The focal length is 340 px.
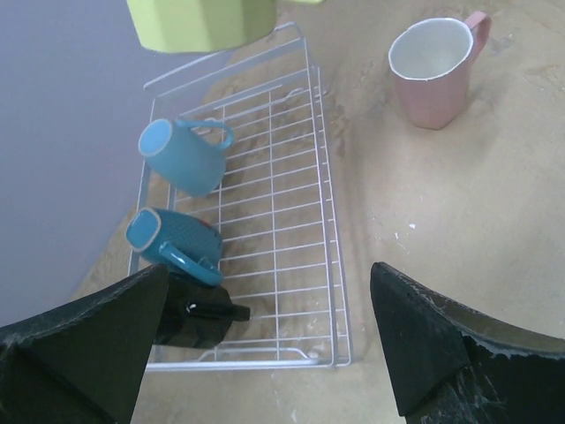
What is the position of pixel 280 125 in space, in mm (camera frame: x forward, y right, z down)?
(559, -11, -145)

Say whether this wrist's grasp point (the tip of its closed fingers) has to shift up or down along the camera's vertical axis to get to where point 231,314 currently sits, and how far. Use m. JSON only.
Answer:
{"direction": "down", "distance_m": 0.082}

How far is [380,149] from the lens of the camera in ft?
1.541

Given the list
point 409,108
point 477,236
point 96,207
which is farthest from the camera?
point 96,207

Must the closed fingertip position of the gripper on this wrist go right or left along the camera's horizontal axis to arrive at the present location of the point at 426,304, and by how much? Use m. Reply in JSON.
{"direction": "right", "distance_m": 0.047}

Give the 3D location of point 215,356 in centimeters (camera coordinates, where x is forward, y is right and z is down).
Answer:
(45.7, -9.5, 18.9)

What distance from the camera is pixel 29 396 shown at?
0.224 feet

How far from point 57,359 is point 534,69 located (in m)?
0.538

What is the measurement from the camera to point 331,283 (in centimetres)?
42.5

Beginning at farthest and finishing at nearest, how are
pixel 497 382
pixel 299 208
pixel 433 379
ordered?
pixel 299 208
pixel 433 379
pixel 497 382

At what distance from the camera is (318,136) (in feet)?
1.712

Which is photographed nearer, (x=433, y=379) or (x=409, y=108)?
(x=433, y=379)

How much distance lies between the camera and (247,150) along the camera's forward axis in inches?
22.44

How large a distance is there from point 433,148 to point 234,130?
1.079 ft

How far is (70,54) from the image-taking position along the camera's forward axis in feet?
1.613

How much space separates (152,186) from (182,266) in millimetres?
305

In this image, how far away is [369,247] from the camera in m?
0.428

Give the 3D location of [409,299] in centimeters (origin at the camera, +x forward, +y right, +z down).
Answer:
(10.4, 3.7, 2.6)

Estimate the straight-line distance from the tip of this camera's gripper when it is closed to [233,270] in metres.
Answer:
0.363

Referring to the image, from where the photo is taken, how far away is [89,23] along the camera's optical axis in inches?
19.44

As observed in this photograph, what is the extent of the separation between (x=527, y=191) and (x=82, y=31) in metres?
0.622

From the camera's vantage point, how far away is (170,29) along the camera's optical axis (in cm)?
17.3

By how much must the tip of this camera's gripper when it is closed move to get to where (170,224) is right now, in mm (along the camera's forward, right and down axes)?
(250, -127, -14)

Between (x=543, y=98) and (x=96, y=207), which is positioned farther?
(x=96, y=207)

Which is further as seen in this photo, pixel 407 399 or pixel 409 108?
pixel 409 108

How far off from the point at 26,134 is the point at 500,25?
680 mm

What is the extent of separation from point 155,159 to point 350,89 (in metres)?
0.306
